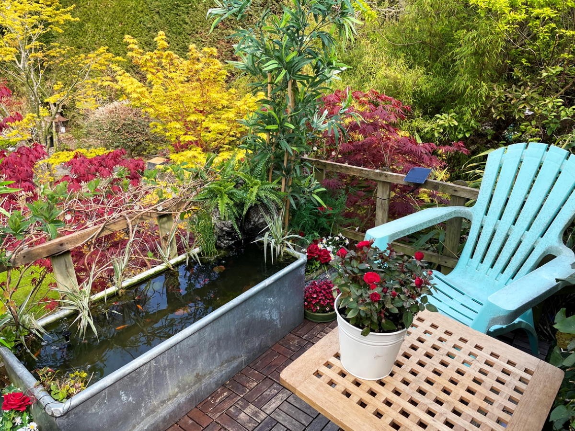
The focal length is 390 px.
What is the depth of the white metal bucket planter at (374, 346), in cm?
116.4
